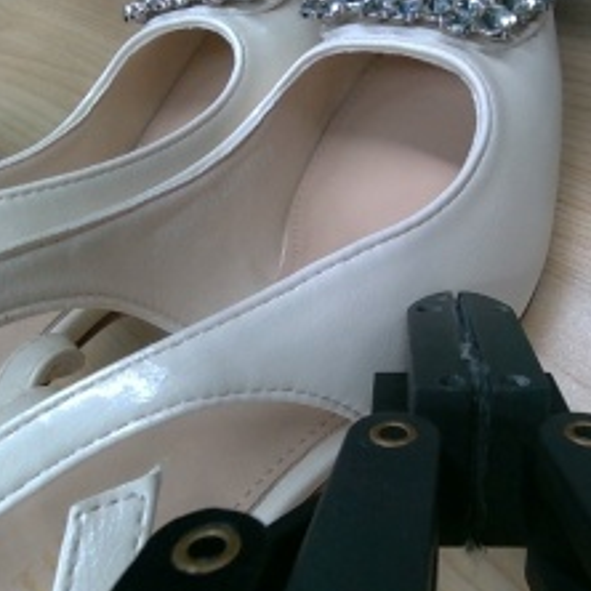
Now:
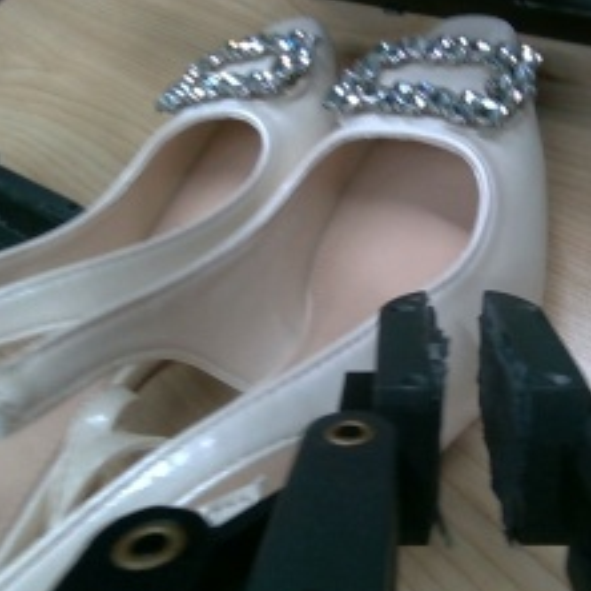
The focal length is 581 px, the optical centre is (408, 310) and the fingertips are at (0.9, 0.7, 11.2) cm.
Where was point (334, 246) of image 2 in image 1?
[315, 182]
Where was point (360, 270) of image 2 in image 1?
[340, 209]
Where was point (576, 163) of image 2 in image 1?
out of view
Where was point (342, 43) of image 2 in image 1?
out of view
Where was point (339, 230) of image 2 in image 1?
[322, 164]
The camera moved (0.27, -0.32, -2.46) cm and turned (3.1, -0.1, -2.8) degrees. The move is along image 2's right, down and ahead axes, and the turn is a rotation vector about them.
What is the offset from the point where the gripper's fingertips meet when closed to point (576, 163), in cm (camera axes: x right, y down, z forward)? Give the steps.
Same point in image 1: out of view, so can't triangulate
Estimated depth ≈ 18.0 cm
Right of the camera = (x − centre x) × depth / focal length = (576 − 408) × 18.0 / 581 = 5.2 cm
Down from the camera = (y − centre y) × depth / focal length = (163 − 310) × 18.0 / 581 = -4.6 cm
Offset = (right, down, depth) − fingertips = (5.2, -4.6, 18.0) − (0.9, 0.7, 11.2) = (4.3, -5.3, 6.8) cm
Is that point where the fingertips would close? no
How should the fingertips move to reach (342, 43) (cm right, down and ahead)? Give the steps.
Same point in image 1: out of view, so can't triangulate
Estimated depth ≈ 25.2 cm
Right of the camera = (x − centre x) × depth / focal length = (342 − 408) × 25.2 / 581 = -2.9 cm
Down from the camera = (y − centre y) × depth / focal length = (43 − 310) × 25.2 / 581 = -11.6 cm
Offset = (right, down, depth) − fingertips = (-2.9, -11.6, 25.2) − (0.9, 0.7, 11.2) = (-3.8, -12.3, 14.0) cm
Is that point where the fingertips would close? no
